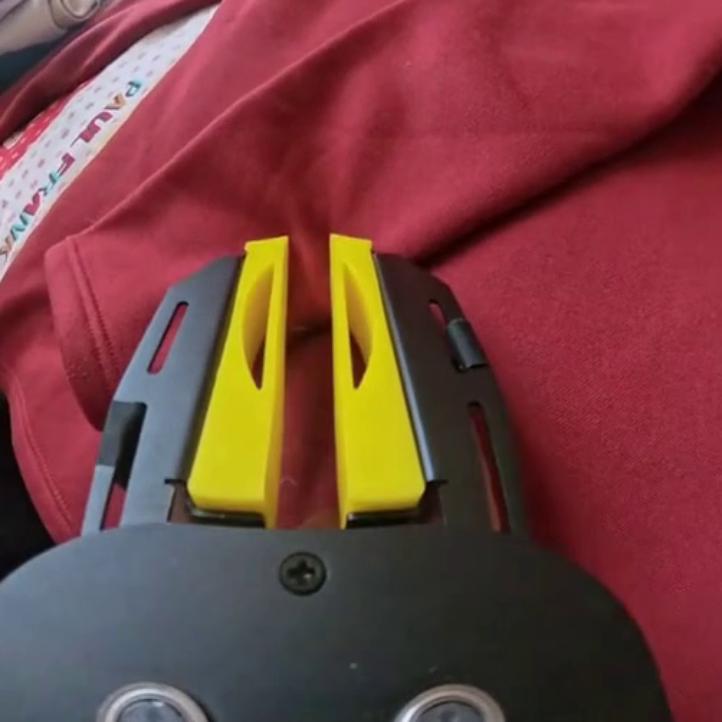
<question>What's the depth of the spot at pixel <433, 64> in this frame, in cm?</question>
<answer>Around 15.3 centimeters</answer>
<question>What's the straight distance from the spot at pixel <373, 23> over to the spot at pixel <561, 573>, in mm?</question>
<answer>Around 239 millimeters</answer>
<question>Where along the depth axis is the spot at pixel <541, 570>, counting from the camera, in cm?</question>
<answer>Around 5.5 centimeters</answer>
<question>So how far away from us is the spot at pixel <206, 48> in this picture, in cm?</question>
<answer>Around 19.6 centimeters</answer>
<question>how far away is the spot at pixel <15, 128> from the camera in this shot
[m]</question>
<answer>Around 0.283 meters</answer>
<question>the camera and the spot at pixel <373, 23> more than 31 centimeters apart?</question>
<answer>No</answer>
